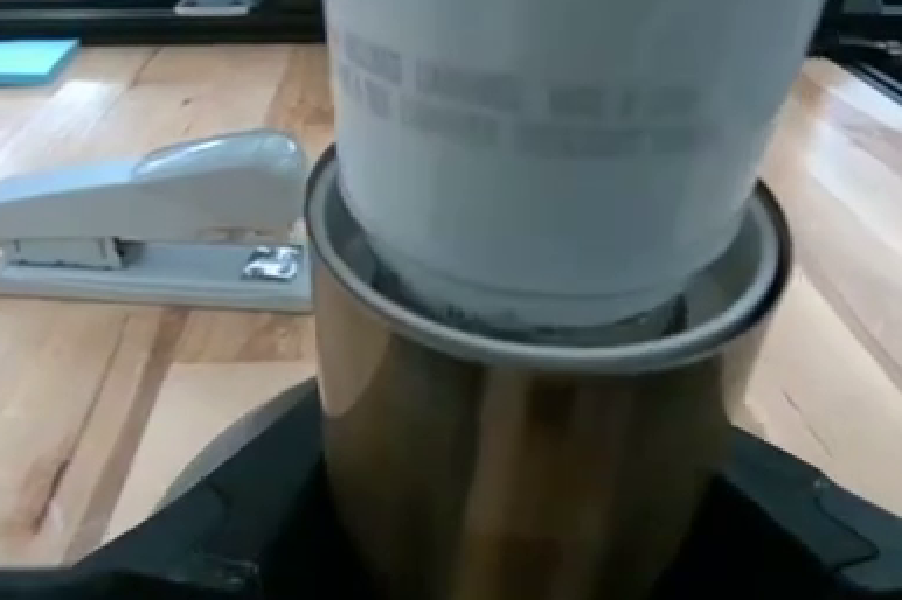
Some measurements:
The left/right displacement of the grey stapler @ (108, 227) relative to the tool tip is 11.5 centimetres left.
The along-axis distance from the fingertips to the grey stapler @ (108, 227) works out to 13.9 centimetres.
